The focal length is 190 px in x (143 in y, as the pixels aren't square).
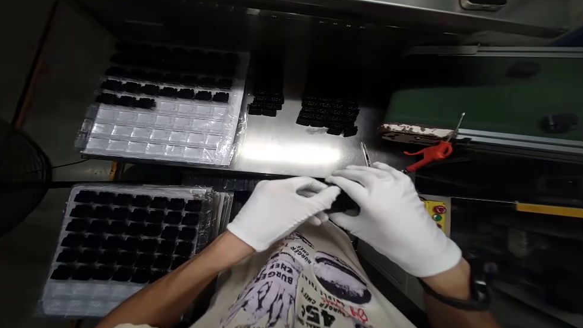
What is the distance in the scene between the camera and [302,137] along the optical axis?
2.287 ft

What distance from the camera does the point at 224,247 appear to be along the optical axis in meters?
0.201

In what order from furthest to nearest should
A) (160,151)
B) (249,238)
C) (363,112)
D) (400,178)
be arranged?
1. (363,112)
2. (160,151)
3. (400,178)
4. (249,238)

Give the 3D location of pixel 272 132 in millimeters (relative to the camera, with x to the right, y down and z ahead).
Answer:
(-71, -155, 691)

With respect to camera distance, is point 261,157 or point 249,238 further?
point 261,157

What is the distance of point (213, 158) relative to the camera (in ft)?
2.016

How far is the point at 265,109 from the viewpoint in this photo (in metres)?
0.662

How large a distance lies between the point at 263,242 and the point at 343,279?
0.137 meters

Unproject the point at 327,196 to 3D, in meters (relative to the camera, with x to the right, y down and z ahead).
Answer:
(0.045, 0.054, 0.231)

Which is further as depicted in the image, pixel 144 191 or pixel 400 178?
pixel 144 191

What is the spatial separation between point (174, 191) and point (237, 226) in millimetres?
604

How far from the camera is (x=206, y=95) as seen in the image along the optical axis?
64.1cm

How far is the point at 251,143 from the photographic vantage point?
681 millimetres

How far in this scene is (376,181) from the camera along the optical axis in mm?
220

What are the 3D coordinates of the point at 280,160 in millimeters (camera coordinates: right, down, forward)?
(-41, -17, 681)

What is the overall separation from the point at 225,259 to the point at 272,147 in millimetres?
532

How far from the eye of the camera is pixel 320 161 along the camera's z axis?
69.0cm

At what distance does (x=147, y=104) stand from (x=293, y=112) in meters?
0.493

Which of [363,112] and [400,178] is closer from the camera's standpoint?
[400,178]

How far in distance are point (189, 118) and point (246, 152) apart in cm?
23.9

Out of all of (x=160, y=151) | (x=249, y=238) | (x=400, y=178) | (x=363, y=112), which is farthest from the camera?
(x=363, y=112)

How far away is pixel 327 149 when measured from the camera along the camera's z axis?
2.295 feet

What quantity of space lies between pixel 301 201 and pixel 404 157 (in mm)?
652
